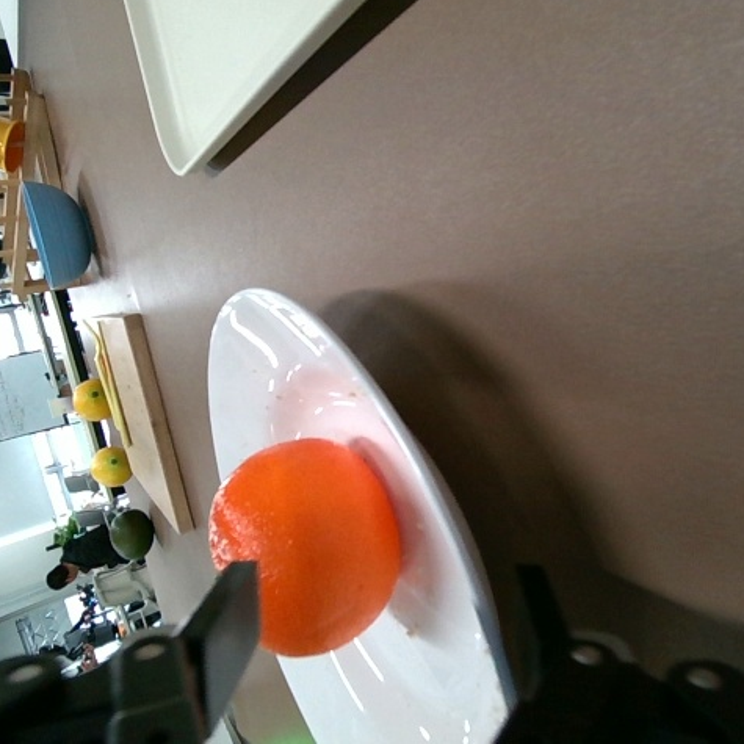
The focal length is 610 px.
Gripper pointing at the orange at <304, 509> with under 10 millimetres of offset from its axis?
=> no
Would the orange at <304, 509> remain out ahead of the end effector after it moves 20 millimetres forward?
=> yes
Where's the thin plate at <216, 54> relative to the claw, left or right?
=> left
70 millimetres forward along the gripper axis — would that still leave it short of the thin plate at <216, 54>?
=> yes
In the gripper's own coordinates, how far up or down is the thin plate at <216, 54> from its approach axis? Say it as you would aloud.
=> up by one hundred eighty-six millimetres
